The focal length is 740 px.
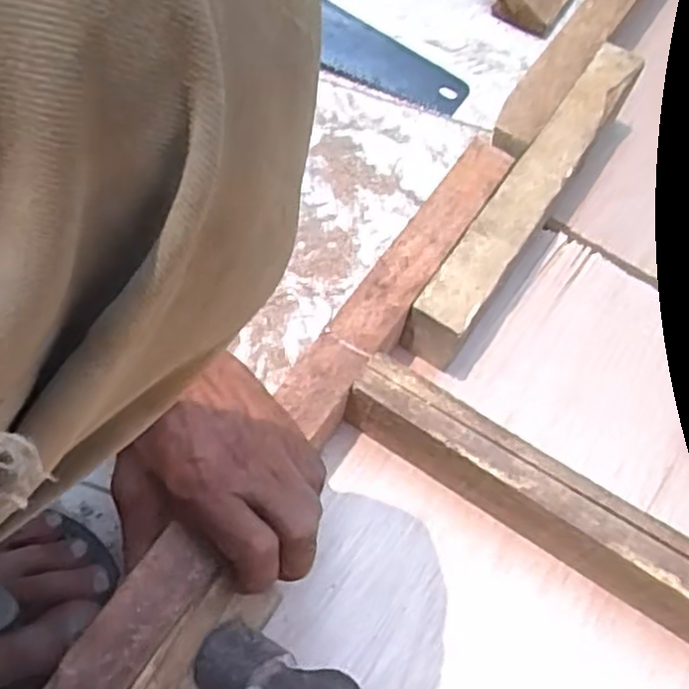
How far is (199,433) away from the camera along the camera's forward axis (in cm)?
37.9

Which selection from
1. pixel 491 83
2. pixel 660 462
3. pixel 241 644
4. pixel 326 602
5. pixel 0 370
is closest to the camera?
pixel 0 370

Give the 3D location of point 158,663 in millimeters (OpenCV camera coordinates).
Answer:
(-91, 156, 360)

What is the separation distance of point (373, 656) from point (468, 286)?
23.2cm

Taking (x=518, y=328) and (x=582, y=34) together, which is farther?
(x=582, y=34)

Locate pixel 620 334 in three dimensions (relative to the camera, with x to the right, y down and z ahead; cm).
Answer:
(20.0, -0.8, 53.3)

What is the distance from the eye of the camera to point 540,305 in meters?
0.541

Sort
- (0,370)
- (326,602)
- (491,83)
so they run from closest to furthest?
(0,370) < (326,602) < (491,83)

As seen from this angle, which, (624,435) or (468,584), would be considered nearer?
(468,584)

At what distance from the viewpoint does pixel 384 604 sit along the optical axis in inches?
16.89

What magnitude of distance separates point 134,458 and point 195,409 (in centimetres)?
3.9

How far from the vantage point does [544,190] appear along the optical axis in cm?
51.7

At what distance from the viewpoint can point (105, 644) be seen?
0.359 metres

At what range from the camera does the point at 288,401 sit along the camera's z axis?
428mm

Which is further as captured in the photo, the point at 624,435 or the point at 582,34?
the point at 582,34

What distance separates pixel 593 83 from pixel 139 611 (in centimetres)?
48.6

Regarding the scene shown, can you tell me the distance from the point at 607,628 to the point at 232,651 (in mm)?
227

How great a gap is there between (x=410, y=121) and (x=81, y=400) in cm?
59.1

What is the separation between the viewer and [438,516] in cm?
46.2

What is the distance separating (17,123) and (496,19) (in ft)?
2.421

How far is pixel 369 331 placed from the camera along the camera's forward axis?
1.498ft

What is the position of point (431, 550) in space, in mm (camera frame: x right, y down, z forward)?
(53, 126, 451)

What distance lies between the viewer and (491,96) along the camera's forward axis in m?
0.674
